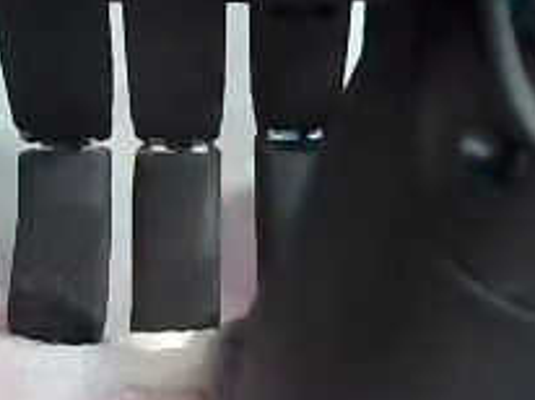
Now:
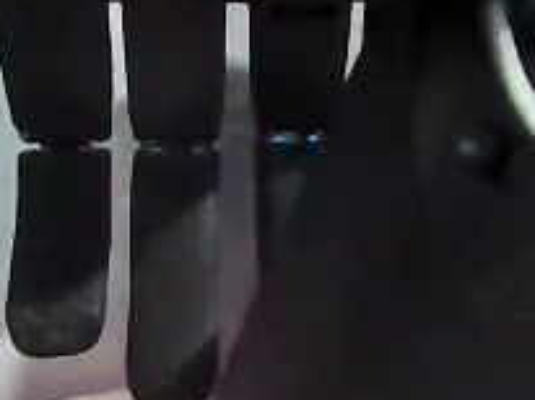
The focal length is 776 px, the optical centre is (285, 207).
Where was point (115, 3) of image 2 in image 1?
on the gripper
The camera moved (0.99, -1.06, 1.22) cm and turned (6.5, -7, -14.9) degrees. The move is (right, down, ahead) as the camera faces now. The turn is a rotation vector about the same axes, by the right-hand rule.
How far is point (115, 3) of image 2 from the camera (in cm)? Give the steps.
Same point in image 1: it moves with the camera, so can't triangulate
Depth ≈ 5.4 cm
